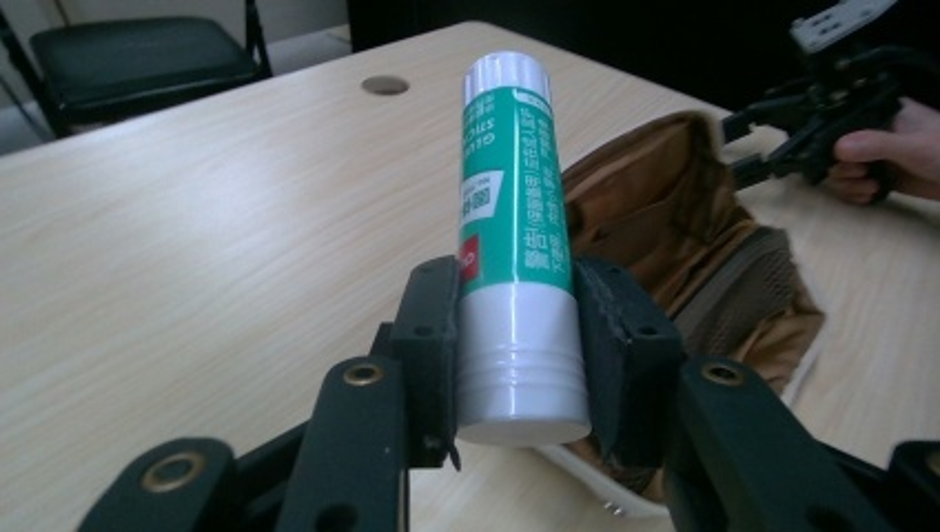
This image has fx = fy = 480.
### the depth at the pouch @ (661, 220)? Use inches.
12.0 inches

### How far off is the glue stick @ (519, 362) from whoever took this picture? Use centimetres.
8.5 centimetres

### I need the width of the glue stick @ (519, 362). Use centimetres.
2.3 centimetres

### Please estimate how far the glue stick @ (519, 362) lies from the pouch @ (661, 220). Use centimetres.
25.3 centimetres

